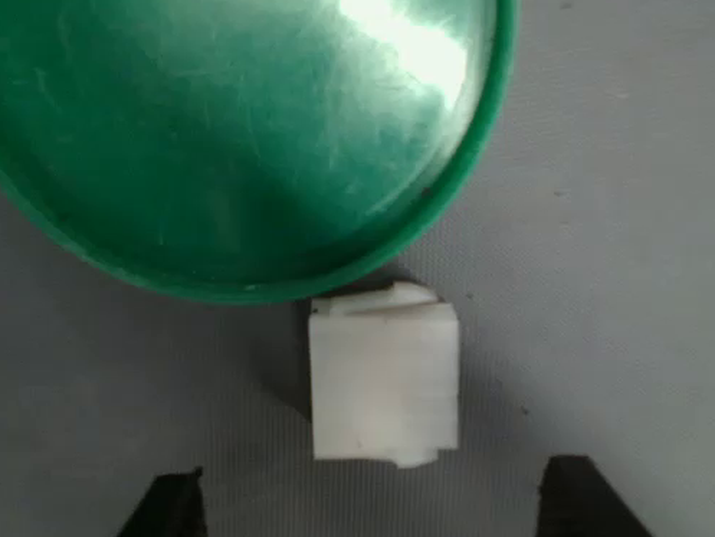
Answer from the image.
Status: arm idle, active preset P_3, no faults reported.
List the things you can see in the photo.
A round green lid-like object, a small white block and two dark gripper tips are visible on a grey surface.

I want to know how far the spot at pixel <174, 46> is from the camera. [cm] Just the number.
13.9

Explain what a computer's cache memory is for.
Cache memory keeps frequently used data close to the processor so it can be accessed faster.

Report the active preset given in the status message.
The active preset is P_3.

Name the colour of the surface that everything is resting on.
Grey

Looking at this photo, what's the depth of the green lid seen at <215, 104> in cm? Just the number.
14.1

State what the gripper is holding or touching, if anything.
The gripper doesn't appear to be holding anything, as its two tips are apart with nothing between them.

